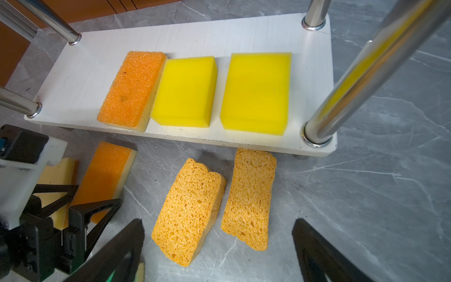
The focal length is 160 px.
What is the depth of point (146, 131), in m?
0.22
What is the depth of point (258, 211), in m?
0.19
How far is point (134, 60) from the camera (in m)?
0.24
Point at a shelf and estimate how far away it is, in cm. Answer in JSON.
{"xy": [85, 68], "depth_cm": 29.9}
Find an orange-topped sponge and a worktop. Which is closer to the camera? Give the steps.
Orange-topped sponge: pixel (130, 89), depth ~ 22.6 cm
Worktop: pixel (366, 195), depth ~ 19.9 cm
Comparison: 19.9 < 22.6
Closer: worktop
